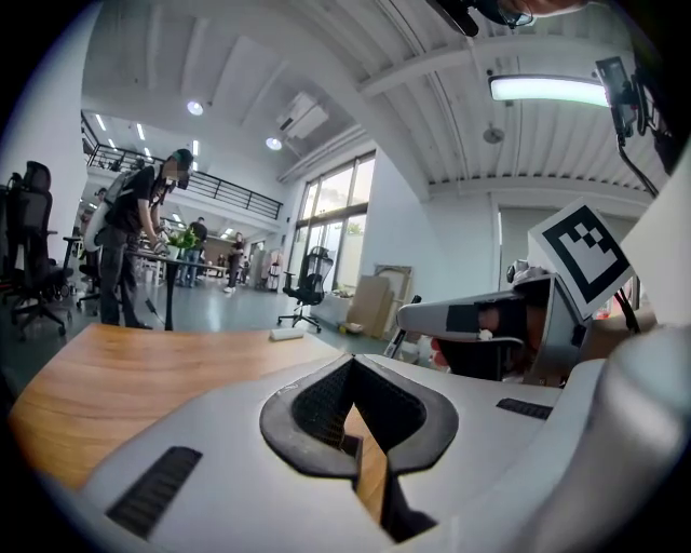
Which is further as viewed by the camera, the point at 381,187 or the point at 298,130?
the point at 298,130

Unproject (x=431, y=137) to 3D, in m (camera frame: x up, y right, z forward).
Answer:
(1.685, 1.012, 1.515)

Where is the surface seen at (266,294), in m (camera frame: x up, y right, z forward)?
(-0.549, -2.358, 4.371)

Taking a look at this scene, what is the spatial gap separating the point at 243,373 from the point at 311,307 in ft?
9.89

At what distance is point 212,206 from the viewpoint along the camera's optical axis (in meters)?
4.30

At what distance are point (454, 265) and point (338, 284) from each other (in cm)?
267.7

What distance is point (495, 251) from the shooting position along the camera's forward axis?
1849mm

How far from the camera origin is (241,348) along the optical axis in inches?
21.50

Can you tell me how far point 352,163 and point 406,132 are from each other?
351.0 cm

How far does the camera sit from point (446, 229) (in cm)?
234.1

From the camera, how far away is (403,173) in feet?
6.64

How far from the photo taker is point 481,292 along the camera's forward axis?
1.92 m

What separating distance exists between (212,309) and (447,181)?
4350 mm

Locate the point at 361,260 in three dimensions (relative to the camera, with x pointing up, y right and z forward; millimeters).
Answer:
(295, 260, 3309)

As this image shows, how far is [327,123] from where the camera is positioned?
12.630 feet

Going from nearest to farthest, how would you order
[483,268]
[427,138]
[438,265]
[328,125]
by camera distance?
[427,138], [483,268], [438,265], [328,125]

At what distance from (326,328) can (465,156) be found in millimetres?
3270

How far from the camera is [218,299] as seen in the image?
2704mm

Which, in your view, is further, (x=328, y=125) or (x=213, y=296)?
(x=328, y=125)

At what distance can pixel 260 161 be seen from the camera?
515.8 cm

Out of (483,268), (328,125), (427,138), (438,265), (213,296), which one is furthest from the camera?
(328,125)

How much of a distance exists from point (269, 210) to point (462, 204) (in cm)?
635.8

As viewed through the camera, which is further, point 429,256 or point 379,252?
point 379,252
